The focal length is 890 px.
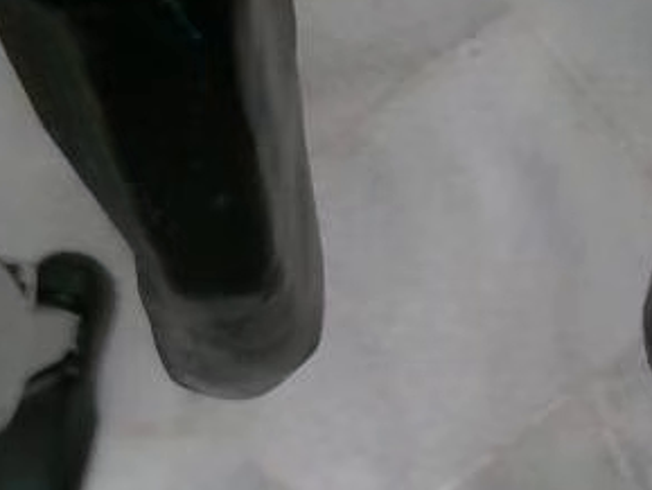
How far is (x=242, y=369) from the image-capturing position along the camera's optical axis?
89mm

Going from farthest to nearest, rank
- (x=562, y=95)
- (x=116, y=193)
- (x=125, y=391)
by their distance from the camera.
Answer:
(x=562, y=95)
(x=125, y=391)
(x=116, y=193)

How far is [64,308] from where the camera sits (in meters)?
0.564

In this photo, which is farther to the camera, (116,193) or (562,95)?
(562,95)

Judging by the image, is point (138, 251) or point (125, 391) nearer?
point (138, 251)

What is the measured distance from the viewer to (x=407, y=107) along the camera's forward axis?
27.01 inches

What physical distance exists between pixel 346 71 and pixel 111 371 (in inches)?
10.97

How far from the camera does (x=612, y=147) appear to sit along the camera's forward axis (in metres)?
0.704

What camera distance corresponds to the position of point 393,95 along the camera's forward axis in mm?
687

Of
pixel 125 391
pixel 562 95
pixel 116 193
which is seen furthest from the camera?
pixel 562 95

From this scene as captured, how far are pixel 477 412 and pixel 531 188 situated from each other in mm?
179

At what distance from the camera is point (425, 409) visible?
24.40 inches

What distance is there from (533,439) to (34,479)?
0.335 meters

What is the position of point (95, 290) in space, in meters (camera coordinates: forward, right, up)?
(0.593, -0.148, -0.031)

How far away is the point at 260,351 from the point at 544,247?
1.989ft

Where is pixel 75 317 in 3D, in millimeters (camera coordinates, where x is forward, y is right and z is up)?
(569, -155, -46)

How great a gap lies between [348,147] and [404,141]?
43 mm

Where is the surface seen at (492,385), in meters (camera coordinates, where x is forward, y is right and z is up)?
(0.630, 0.121, -0.101)

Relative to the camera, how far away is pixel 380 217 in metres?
0.657

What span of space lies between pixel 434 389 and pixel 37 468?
267 millimetres

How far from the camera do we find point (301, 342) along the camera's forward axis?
0.091m

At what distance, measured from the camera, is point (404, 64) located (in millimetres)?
696
